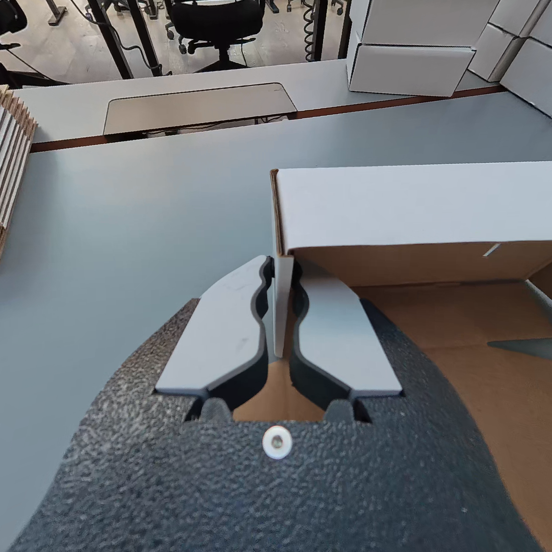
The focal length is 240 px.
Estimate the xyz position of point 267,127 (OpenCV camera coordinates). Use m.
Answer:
(-0.011, -0.196, 0.317)

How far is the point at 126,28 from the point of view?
2623mm

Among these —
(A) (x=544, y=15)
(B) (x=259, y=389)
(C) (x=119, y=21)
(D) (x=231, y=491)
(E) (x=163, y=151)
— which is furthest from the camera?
(C) (x=119, y=21)

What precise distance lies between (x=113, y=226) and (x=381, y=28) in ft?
1.314

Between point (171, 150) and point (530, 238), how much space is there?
1.073ft

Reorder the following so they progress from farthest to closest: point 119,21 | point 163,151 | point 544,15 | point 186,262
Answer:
point 119,21 → point 544,15 → point 163,151 → point 186,262

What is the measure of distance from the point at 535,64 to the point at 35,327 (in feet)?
2.124

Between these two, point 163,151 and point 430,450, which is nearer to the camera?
point 430,450

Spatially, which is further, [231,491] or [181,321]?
[181,321]

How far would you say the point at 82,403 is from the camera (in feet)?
0.494

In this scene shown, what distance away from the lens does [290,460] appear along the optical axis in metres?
0.046

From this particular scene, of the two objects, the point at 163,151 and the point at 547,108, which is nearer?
the point at 163,151

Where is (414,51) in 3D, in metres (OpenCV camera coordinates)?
(0.186, -0.300, 0.320)

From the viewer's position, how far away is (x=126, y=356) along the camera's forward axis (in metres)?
0.166

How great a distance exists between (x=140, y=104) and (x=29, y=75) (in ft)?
7.341

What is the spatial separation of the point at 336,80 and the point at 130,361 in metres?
0.487

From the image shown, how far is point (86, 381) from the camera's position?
15.7 centimetres

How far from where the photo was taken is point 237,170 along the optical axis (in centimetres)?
27.1

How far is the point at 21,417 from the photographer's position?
14.7 cm

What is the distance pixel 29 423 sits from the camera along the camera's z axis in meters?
0.145

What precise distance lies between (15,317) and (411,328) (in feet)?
0.961

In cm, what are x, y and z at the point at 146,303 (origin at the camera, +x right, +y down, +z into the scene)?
(-9.9, 2.1, 18.6)

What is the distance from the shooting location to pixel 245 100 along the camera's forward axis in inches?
13.92
